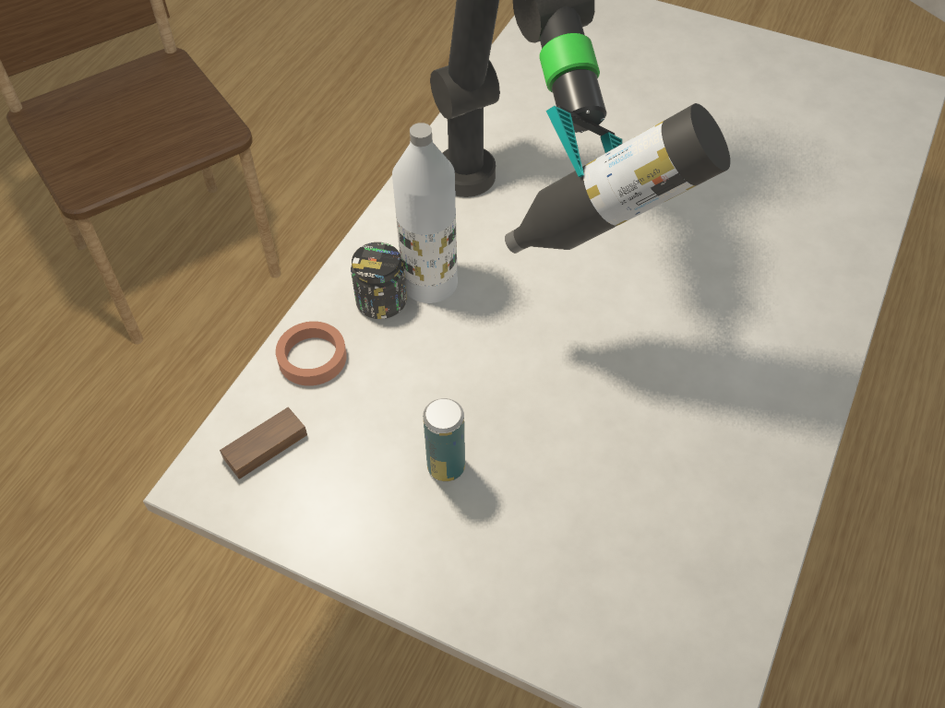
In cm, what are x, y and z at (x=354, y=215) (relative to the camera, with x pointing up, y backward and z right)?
(37.8, -267.5, -32.0)

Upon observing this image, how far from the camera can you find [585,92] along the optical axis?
1266 mm

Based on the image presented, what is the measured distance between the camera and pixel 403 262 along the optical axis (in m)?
1.493

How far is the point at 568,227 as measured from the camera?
125.1cm

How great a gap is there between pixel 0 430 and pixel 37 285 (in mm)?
440

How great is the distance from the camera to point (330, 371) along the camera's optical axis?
4.724 ft

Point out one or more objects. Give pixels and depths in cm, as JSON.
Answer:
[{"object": "block", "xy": [263, 442], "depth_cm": 136.3}, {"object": "can", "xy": [445, 439], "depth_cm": 125.9}]

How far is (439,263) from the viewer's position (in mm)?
1472

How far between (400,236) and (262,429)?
34.5 cm

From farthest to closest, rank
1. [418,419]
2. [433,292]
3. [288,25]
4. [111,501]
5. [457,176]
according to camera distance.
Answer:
[288,25]
[111,501]
[457,176]
[433,292]
[418,419]

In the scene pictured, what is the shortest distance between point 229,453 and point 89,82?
52.76 inches

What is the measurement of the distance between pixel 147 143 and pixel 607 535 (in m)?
1.433

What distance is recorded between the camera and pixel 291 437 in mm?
1373

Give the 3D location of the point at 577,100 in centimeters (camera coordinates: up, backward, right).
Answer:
(32.6, -126.3, 13.5)

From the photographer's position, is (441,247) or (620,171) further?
(441,247)

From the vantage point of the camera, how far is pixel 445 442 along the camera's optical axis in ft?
4.153

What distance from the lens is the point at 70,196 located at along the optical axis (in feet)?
6.796

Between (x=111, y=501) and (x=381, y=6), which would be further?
(x=381, y=6)
